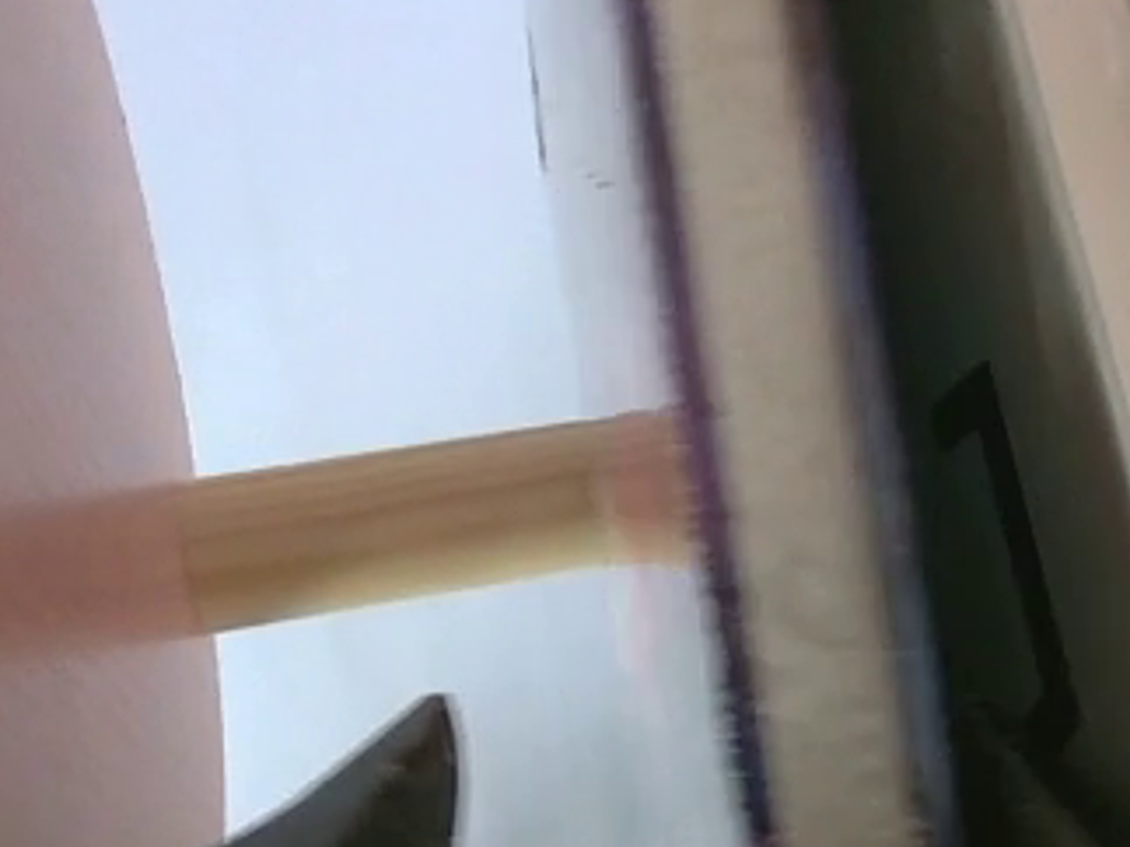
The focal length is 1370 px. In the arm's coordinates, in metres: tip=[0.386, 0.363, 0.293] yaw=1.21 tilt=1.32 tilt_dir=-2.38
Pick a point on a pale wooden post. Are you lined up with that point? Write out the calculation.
Pale wooden post: at (418, 533)
Spot straight below the gripper: (703, 722)
Error right in the image ≈ -0.119 m
Error up in the image ≈ -0.028 m, ignoring height (the point only appears above the landing spot because of the viewpoint)
Image right, in the arm's axes = (cos(yaw), sin(yaw)) = (cos(1.21), sin(1.21)) = (0.353, 0.936)
Image up, in the arm's axes = (-sin(yaw), cos(yaw)) = (-0.936, 0.353)
Move = error right × image right + error up × image up = -0.119 × (0.353, 0.936) + (-0.028) × (-0.936, 0.353) = (-0.016, -0.121) m
New position = tip + move = (0.386, 0.363) + (-0.016, -0.121) = (0.370, 0.242) m
Distance to move = √((-0.016)² + (-0.121)²) = 0.122 m
Lined up (within 0.02 m)? 0.122 ≥ 0.02, so no
